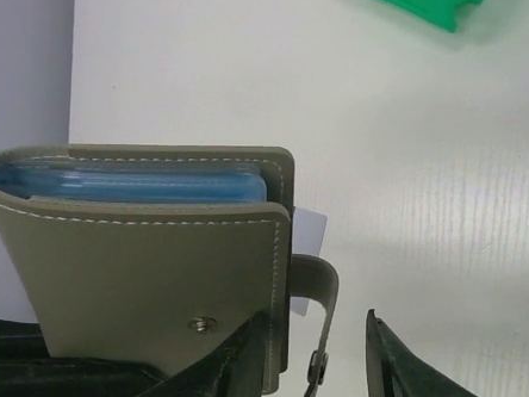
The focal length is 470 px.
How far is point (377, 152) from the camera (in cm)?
34.3
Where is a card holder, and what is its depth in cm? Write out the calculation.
Location: (145, 280)
Endpoints: (12, 261), (289, 271)
Span in the image = √((289 − 12)² + (271 − 261)²) = 277 px
Physical span ≈ 7.1 cm
Distance from the camera = focal length × physical span ÷ span in the image = 470 × 7.1 ÷ 277 = 12.0 cm
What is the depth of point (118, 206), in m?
0.111
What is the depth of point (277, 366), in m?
0.175
